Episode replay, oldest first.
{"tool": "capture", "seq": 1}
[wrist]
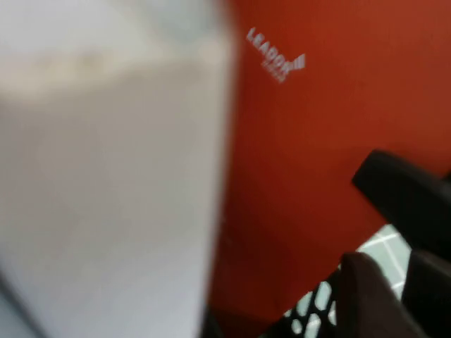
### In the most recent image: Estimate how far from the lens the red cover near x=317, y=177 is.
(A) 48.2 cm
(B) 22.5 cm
(B)

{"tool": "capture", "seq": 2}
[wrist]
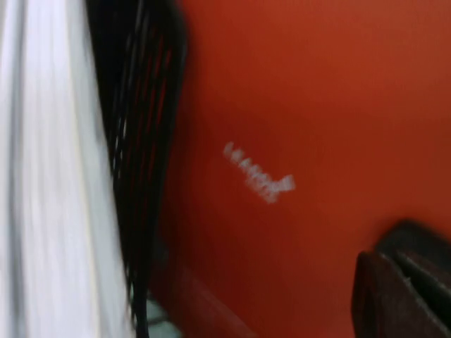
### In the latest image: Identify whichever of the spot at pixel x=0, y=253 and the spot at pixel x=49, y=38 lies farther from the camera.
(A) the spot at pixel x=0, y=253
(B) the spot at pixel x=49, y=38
(B)

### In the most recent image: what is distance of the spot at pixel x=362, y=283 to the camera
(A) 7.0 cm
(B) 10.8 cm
(B)

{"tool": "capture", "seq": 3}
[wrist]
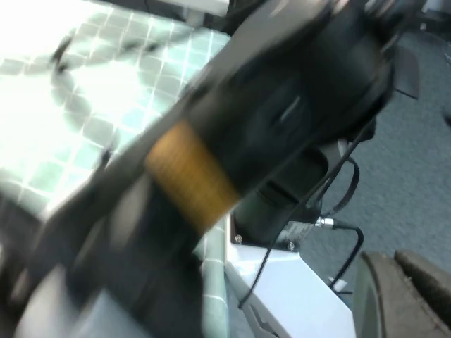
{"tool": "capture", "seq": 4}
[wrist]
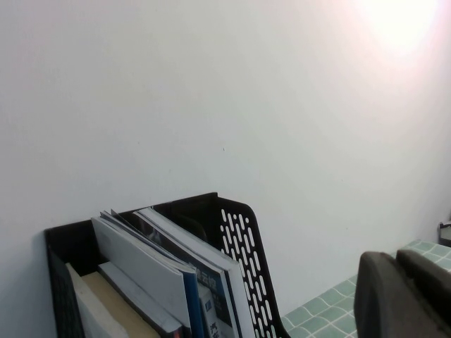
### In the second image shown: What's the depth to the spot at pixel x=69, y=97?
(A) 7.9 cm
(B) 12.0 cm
(B)

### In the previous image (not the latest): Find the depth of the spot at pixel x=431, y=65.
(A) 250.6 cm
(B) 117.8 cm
(A)

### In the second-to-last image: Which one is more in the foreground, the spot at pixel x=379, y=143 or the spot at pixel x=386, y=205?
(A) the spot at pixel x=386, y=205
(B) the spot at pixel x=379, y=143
(A)

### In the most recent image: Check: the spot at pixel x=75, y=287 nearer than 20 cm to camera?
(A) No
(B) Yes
(A)

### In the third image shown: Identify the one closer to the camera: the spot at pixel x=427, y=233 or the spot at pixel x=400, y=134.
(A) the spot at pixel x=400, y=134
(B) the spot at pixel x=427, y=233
(B)

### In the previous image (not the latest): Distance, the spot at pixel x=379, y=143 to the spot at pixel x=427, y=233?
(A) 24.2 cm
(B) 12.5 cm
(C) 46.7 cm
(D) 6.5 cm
(C)

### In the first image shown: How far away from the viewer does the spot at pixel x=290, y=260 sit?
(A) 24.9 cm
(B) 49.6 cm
(A)

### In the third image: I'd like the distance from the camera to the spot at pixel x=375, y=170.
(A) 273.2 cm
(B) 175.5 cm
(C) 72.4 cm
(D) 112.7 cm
(B)

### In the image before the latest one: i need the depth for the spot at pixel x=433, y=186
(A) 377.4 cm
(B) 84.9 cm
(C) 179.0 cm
(C)

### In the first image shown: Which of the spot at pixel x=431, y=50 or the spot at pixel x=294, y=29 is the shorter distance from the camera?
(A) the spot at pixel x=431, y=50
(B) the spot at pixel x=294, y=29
(A)

